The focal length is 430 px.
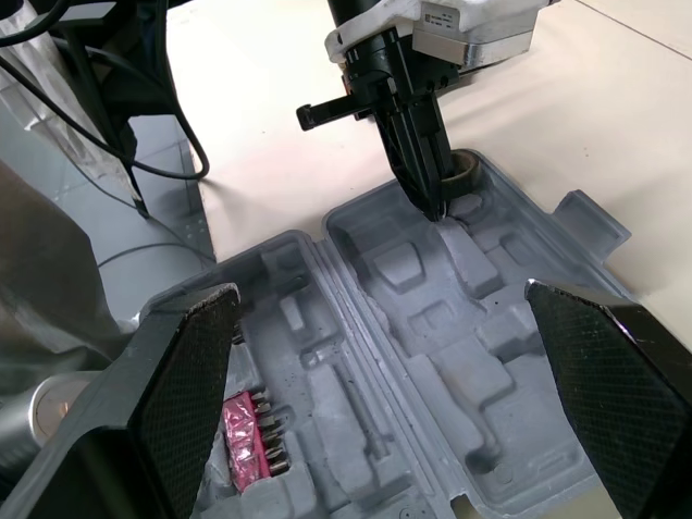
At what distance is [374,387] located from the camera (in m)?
0.21

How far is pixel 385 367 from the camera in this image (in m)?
0.22

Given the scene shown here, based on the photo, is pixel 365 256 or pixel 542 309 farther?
pixel 365 256

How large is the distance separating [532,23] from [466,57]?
0.094ft

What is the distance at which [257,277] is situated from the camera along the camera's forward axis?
0.28 metres

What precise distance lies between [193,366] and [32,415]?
0.36 meters

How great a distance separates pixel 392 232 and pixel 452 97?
0.15m

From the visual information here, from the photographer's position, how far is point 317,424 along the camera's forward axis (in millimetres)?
213

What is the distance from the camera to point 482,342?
0.728 ft

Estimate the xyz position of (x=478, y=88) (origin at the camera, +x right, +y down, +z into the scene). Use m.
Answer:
(0.111, -0.143, 0.356)

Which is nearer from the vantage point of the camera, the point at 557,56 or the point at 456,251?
the point at 456,251

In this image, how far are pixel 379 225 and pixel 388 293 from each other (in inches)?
2.11

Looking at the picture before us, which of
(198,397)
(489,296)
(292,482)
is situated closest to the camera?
(198,397)

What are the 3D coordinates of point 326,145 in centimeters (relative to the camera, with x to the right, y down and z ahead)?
(-1.6, -9.5, 35.6)

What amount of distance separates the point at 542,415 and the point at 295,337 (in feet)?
0.45

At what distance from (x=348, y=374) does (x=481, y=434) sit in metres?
0.07

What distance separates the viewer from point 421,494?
0.18m

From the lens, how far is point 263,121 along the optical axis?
39.7 centimetres

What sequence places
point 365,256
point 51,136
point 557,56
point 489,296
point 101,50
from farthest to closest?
point 51,136 > point 101,50 > point 557,56 > point 365,256 > point 489,296

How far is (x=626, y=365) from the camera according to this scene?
6.7cm

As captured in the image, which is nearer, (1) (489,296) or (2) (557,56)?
(1) (489,296)

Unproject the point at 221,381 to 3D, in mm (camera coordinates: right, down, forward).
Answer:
(-26, 25, 88)

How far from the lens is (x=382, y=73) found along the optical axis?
8.62 inches
